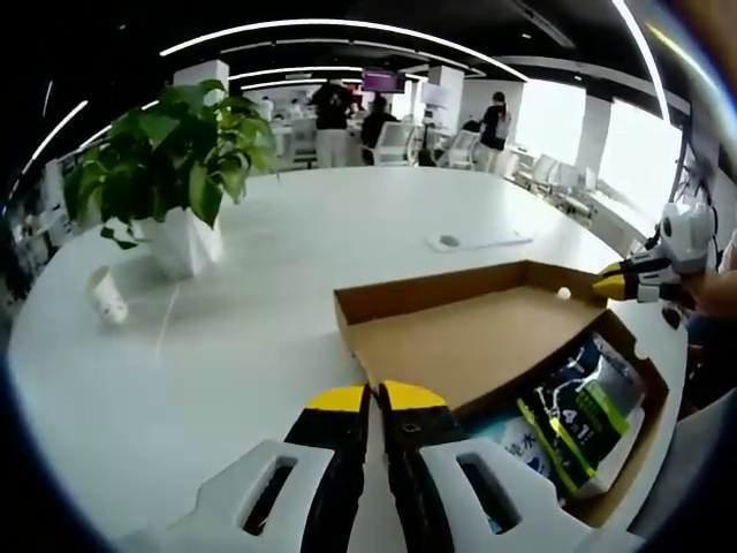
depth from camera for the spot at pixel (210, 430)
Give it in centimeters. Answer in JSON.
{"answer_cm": 15.8}

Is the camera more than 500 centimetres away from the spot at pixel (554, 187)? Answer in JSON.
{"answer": false}

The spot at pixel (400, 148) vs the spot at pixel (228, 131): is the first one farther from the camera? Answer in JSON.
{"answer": true}

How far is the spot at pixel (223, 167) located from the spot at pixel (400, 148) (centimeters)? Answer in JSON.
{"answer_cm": 258.0}

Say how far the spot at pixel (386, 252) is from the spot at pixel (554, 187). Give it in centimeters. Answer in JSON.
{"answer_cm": 396.1}

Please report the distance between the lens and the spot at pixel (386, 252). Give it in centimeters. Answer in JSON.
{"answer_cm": 40.9}

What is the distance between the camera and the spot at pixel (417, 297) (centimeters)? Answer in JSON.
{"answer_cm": 26.7}

